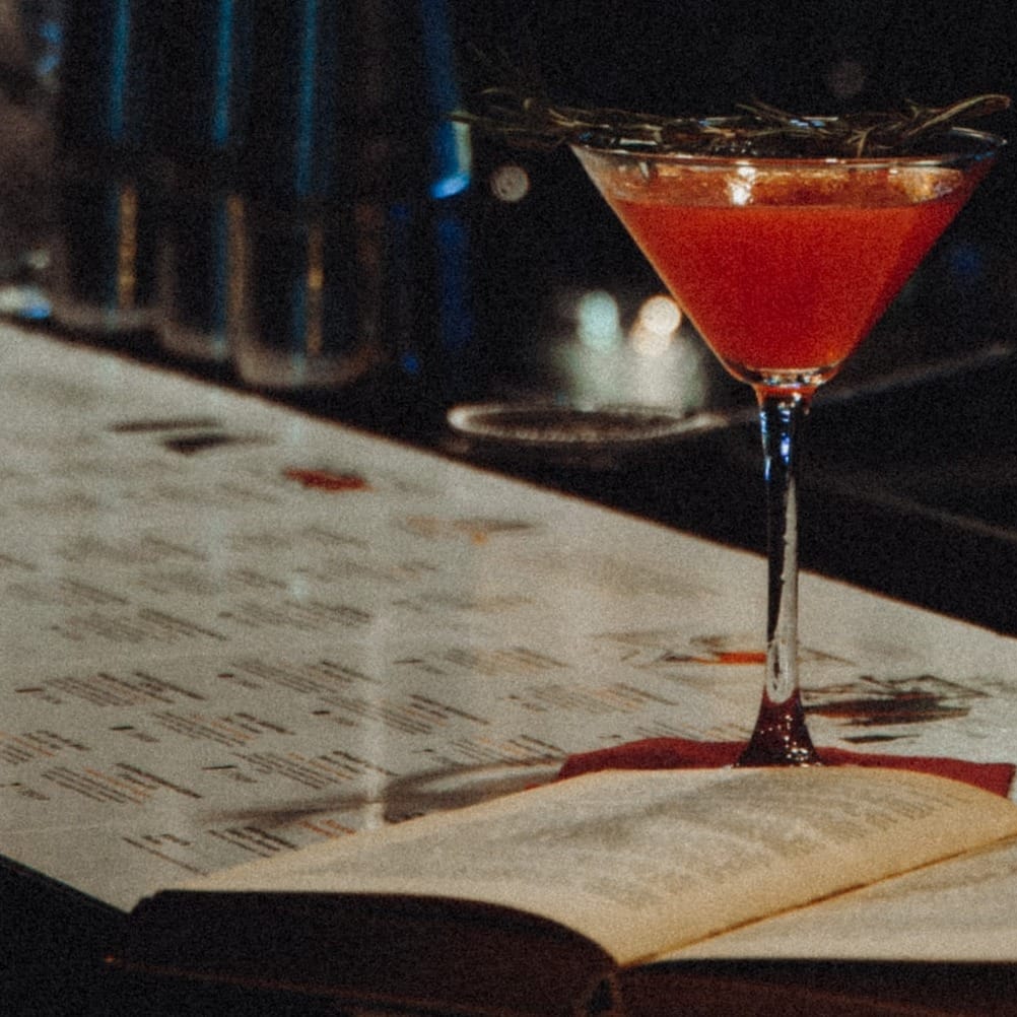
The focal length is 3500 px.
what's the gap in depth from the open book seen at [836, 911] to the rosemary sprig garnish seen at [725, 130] 13.2 centimetres
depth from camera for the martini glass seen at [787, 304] 94.3 centimetres
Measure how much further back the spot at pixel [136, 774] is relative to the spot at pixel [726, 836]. 14.0 centimetres
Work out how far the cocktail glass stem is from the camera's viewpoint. 95.2 centimetres
